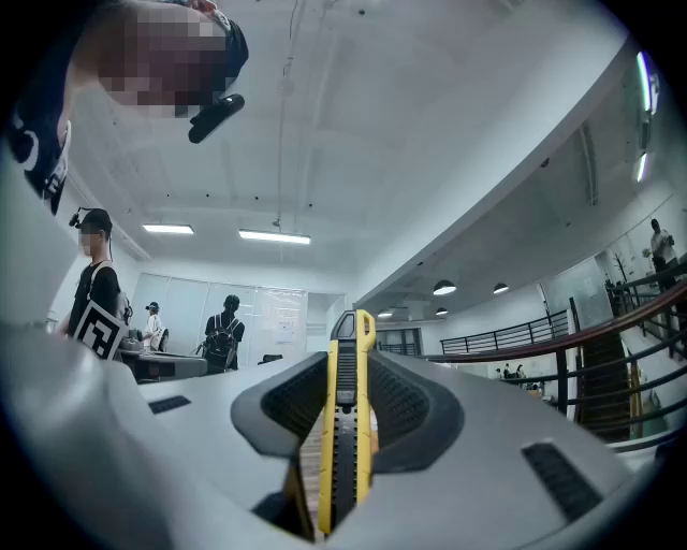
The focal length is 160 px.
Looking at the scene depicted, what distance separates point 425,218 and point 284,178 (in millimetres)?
2386

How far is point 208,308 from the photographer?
284.4cm

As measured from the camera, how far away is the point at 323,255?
13.328ft

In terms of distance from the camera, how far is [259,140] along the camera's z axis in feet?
6.052

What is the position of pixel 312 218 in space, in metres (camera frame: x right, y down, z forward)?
(-0.721, -1.166, 3.320)

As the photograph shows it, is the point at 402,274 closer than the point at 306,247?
Yes

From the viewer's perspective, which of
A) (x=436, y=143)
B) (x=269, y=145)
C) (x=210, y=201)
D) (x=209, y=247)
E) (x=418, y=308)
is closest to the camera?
(x=436, y=143)

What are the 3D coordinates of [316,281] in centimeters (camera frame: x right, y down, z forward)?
(-72.0, 20.3, 376.4)

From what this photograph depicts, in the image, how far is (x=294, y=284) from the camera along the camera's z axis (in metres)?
3.599

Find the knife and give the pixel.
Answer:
[347,451]

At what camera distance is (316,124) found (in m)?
1.758

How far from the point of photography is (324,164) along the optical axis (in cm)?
235.3

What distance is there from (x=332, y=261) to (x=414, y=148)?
2.954 metres

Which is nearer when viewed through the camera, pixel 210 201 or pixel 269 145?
pixel 269 145

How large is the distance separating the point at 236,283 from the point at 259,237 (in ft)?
4.737

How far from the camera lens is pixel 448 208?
1.427 metres

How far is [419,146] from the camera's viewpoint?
187.7 centimetres

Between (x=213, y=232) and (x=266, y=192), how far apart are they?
6.595 ft
